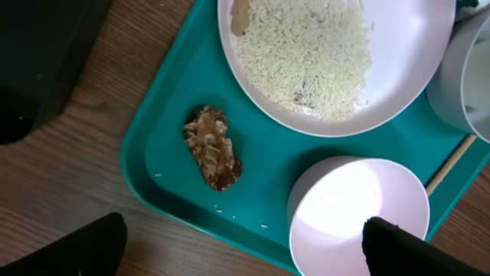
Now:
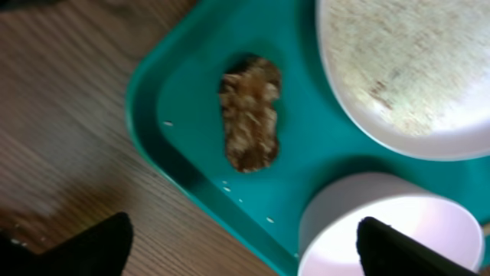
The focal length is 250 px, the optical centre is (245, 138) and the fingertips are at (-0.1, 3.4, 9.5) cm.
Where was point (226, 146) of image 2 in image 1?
[203, 175]
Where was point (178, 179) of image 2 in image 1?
[180, 215]
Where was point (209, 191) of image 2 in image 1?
[207, 217]
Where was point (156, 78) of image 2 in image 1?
[139, 144]
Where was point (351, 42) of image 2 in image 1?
[262, 74]
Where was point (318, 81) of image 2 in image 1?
[255, 107]
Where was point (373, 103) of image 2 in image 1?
[299, 108]
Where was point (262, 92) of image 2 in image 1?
[216, 128]
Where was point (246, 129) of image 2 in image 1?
[212, 157]
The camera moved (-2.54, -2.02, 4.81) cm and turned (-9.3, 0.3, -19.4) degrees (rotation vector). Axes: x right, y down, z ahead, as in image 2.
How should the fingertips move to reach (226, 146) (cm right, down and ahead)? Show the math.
In image 1: (203, 175)
Lens distortion: small
Corrected for the turn = (203, 175) rotated by (9.3, -0.3, 19.4) degrees = (199, 119)
Disparity in x = 199 - 226 = -27 px
Pixels from centre = 199 - 245 = -46 px
Depth = (focal length × move right - pixels from centre × move ahead) / disparity = (250 × (-2.54) - (-46) × 4.81) / (-27) = (-635 - (-221.26)) / (-27) = -413.74 / (-27) = 15.3 cm
Right of the camera = (x - centre x) × depth / focal length = (226 - 245) × 15.3 / 250 = -1.2 cm
Down from the camera = (y - centre y) × depth / focal length = (146 - 138) × 15.3 / 250 = 0.5 cm
From the fingertips = (right, down, depth) - fingertips = (-1.2, 0.5, 15.3) - (-0.1, 3.4, 9.5) = (-1.1, -2.9, 5.8) cm
Is that point where the fingertips would close? no
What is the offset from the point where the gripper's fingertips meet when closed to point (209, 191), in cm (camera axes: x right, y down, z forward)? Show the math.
In image 1: (207, 217)
Lens distortion: small
Corrected for the turn = (207, 217) rotated by (9.3, -0.3, 19.4) degrees = (190, 158)
Disparity in y = 158 - 191 = -33 px
Pixels from centre = 158 - 138 = 20 px
Depth = (focal length × move down - pixels from centre × move ahead) / disparity = (250 × (-2.02) - 20 × 4.81) / (-33) = (-505 - 96.2) / (-33) = -601.2 / (-33) = 18.2 cm
Right of the camera = (x - centre x) × depth / focal length = (209 - 245) × 18.2 / 250 = -2.6 cm
Down from the camera = (y - centre y) × depth / focal length = (191 - 138) × 18.2 / 250 = 3.9 cm
From the fingertips = (right, down, depth) - fingertips = (-2.6, 3.9, 18.2) - (-0.1, 3.4, 9.5) = (-2.5, 0.5, 8.7) cm
Is that point where the fingertips would close? no
